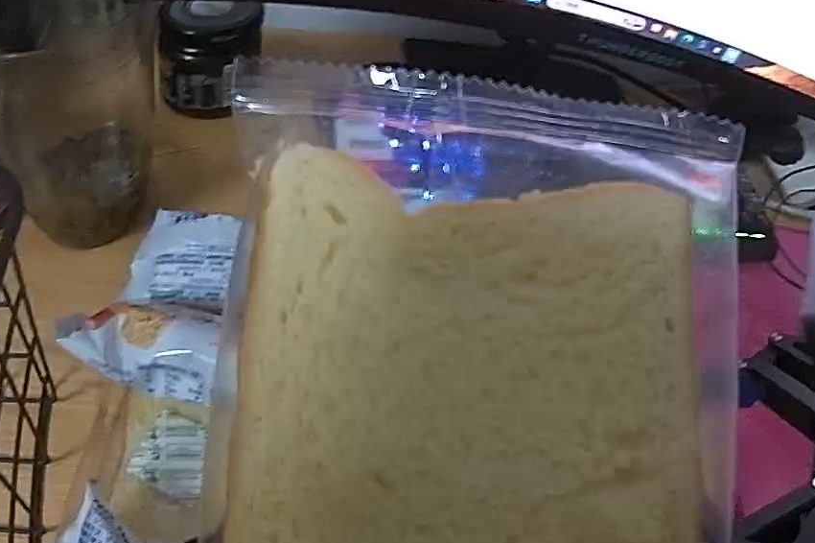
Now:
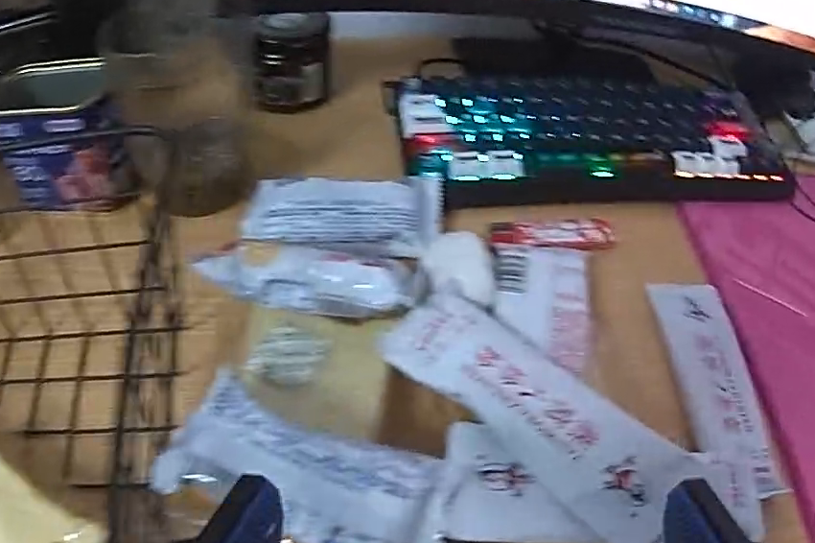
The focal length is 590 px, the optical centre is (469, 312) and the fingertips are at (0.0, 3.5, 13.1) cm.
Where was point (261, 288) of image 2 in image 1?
[141, 374]
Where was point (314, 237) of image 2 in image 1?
[213, 296]
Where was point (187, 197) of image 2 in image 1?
[71, 227]
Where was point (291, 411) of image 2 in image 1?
[174, 539]
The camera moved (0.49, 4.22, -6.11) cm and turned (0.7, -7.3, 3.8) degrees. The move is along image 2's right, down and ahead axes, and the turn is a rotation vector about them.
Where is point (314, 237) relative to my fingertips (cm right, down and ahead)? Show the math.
In image 1: (213, 296)
Lens distortion: significant, but it mostly cancels in the depth
Without the rotation = (213, 296) rotated by (-0.7, 7.3, -3.8) degrees = (298, 318)
Disparity in y = 318 − 237 = 81 px
Pixels from centre = 318 − 312 = 6 px
Depth = (focal length × move down − pixels from centre × move ahead) / disparity = (590 × 4.22 − 6 × (-6.11)) / 81 = (2489.8 − (-36.66)) / 81 = 2526.46 / 81 = 31.2 cm
Right of the camera ≈ -8.5 cm
Down from the camera ≈ -4.1 cm
From the fingertips = (right, down, depth) − fingertips = (-8.5, -4.1, 31.2) − (0.0, 3.5, 13.1) = (-8.5, -7.6, 18.1) cm
Would the fingertips close on that exact spot? no
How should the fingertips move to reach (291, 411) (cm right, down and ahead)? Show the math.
In image 1: (174, 539)
Lens distortion: too large to triangulate
Depth ≈ 25.0 cm
Right of the camera ≈ -7.8 cm
Down from the camera ≈ 4.3 cm
From the fingertips = (right, down, depth) − fingertips = (-7.8, 4.3, 25.0) − (0.0, 3.5, 13.1) = (-7.8, 0.8, 11.9) cm
Would the fingertips close on that exact spot? no
